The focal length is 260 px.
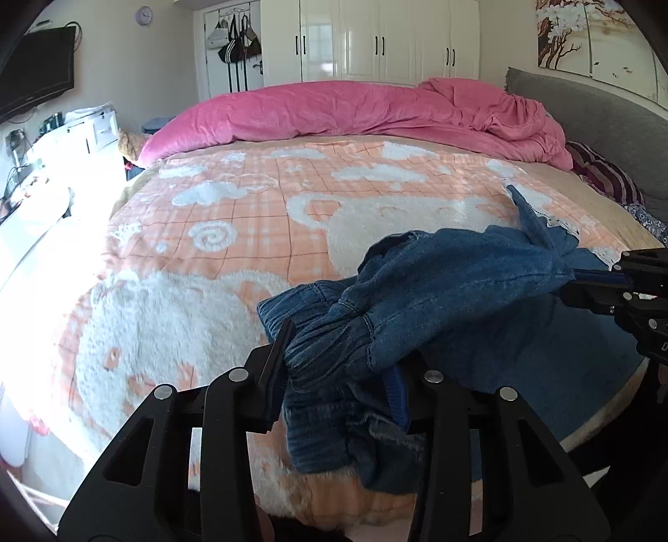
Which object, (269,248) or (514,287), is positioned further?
(269,248)

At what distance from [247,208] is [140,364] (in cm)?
25.4

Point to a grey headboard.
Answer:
[593, 113]

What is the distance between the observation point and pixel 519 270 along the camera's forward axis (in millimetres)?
109

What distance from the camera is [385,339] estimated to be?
0.09 m

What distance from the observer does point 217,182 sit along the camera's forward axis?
1.412 ft

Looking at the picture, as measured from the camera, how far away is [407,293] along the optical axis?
0.10 meters

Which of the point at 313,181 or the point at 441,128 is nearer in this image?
the point at 313,181

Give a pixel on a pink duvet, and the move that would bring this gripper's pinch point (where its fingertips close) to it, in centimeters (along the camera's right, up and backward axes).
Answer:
(376,113), offset (14.4, 54.6, -61.3)

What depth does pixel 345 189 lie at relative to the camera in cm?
40.0

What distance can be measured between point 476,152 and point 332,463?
3.052 ft

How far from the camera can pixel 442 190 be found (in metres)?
0.41

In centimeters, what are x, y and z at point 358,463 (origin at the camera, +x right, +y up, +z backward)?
(1.4, -11.2, -11.3)

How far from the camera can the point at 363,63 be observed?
79.16 inches

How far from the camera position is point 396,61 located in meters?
1.97

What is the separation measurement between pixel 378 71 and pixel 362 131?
2.06 meters

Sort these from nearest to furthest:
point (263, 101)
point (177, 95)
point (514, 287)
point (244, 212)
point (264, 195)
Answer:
point (514, 287)
point (244, 212)
point (264, 195)
point (263, 101)
point (177, 95)

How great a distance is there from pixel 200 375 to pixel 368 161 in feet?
1.62

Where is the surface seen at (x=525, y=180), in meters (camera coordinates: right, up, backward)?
(0.501, 0.223, -0.508)
